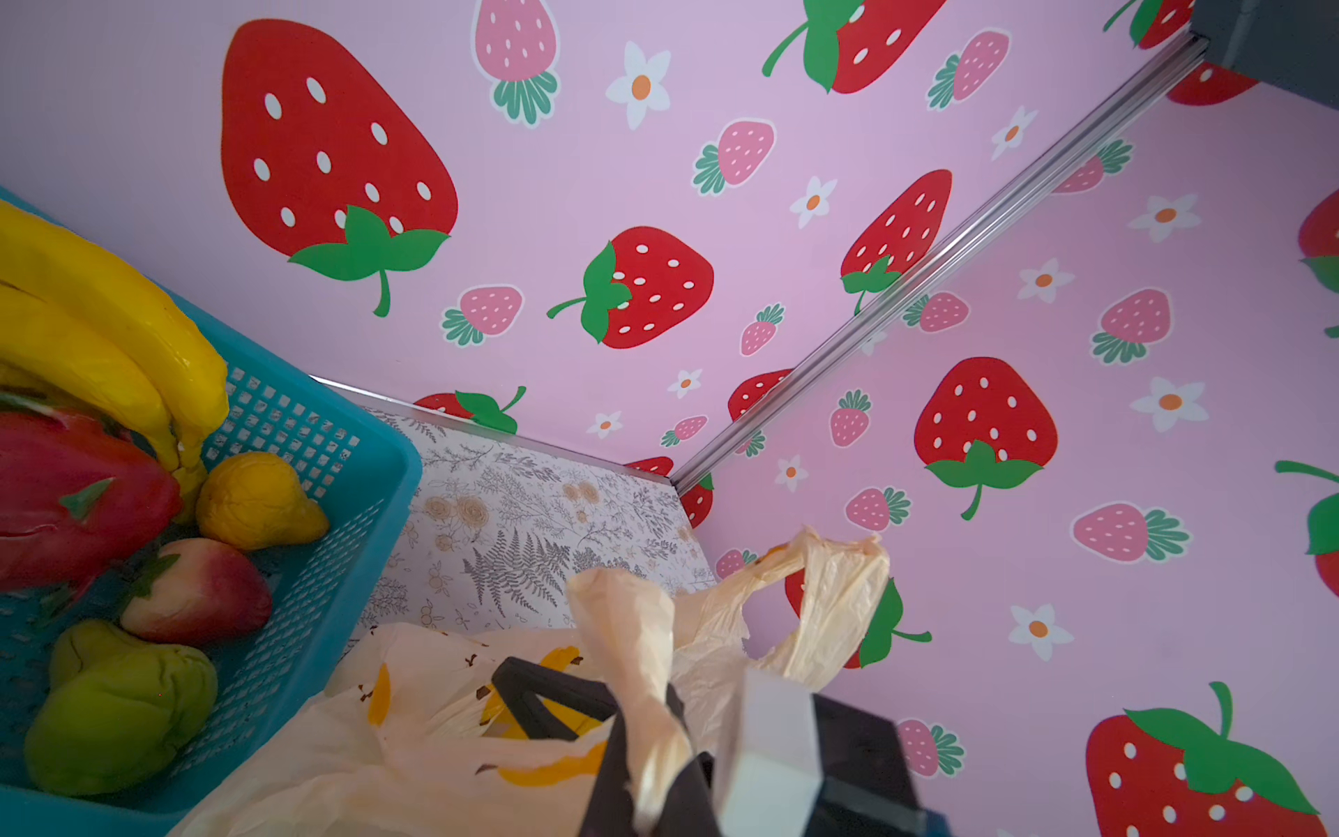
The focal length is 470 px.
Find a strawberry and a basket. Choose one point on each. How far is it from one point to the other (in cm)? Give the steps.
Strawberry: pixel (332, 169), depth ≈ 38.7 cm
Basket: pixel (360, 466), depth ≈ 38.4 cm
Difference in the image plane ≈ 23.1 cm
Depth difference = 38.7 - 38.4 = 0.3 cm
Straight-line distance = sqrt(difference in the image plane^2 + depth difference^2) = sqrt(23.1^2 + 0.3^2) = 23.1 cm
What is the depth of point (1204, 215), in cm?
57.8
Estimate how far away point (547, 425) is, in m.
0.72
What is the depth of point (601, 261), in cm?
54.8
